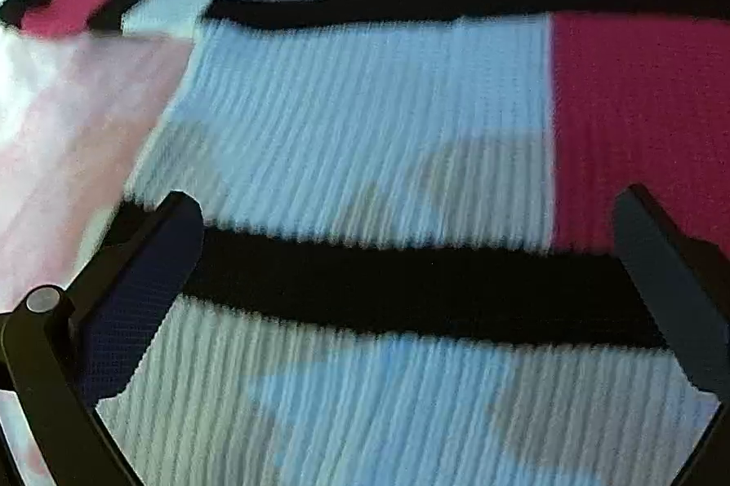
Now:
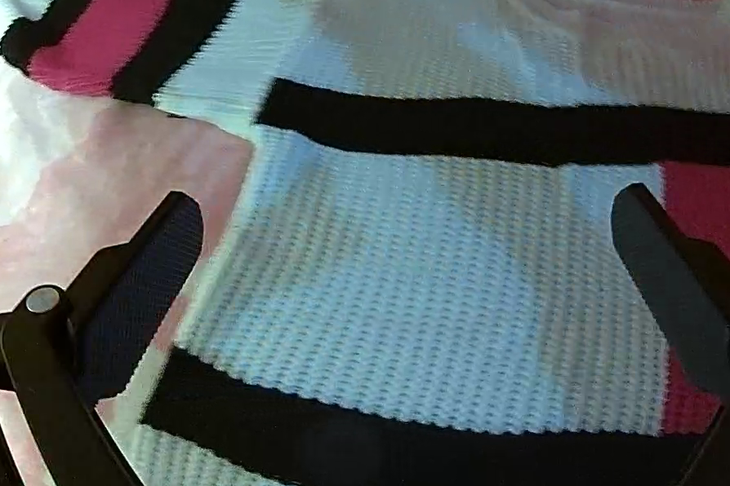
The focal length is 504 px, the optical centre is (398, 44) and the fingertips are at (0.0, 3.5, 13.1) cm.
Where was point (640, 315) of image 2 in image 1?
[527, 139]
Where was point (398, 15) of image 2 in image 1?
out of view
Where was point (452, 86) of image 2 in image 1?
out of view
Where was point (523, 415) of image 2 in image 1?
[405, 232]
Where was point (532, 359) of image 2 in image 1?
[414, 182]
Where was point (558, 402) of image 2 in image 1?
[439, 220]
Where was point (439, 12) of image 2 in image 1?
out of view
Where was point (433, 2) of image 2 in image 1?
out of view
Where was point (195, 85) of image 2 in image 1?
[154, 11]
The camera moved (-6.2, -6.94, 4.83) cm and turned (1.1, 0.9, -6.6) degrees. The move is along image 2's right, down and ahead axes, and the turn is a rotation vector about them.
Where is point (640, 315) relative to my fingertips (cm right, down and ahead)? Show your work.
In image 1: (527, 139)
Lens distortion: too large to triangulate
Estimated depth ≈ 19.6 cm
Right of the camera ≈ 11.6 cm
Down from the camera ≈ 13.1 cm
Offset = (right, down, depth) − fingertips = (11.6, 13.1, 19.6) − (0.0, 3.5, 13.1) = (11.6, 9.6, 6.5) cm
Would the fingertips close on that exact spot? no
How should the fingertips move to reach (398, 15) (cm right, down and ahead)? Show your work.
In image 1: out of view, so can't triangulate
Estimated depth ≈ 37.2 cm
Right of the camera = (x − centre x) × depth / focal length = (398 − 398) × 37.2 / 504 = 0.0 cm
Down from the camera = (y − centre y) × depth / focal length = (15 − 44) × 37.2 / 504 = -2.1 cm
Offset = (right, down, depth) − fingertips = (0.0, -2.1, 37.2) − (0.0, 3.5, 13.1) = (0.0, -5.6, 24.1) cm
Would the fingertips close on that exact spot? no
